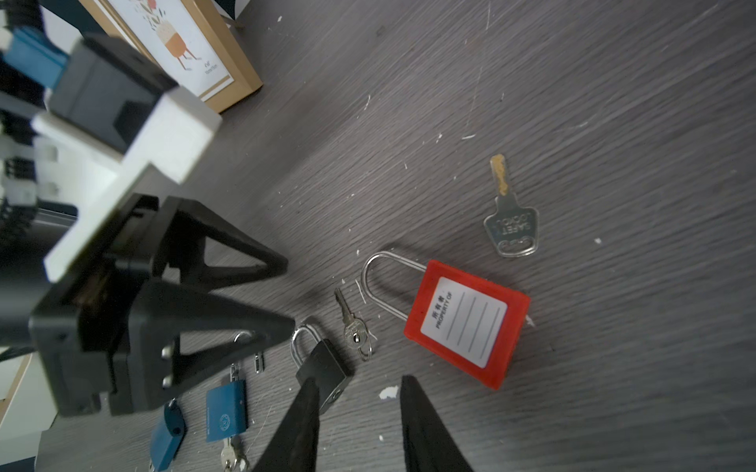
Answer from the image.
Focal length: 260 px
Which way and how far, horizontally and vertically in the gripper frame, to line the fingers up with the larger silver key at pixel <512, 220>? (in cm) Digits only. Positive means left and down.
-7.7, -3.6
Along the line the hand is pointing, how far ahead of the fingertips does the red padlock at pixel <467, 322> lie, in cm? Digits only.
2.7
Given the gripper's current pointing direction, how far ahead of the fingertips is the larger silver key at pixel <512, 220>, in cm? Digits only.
5.9
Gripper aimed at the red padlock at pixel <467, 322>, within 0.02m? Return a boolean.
False
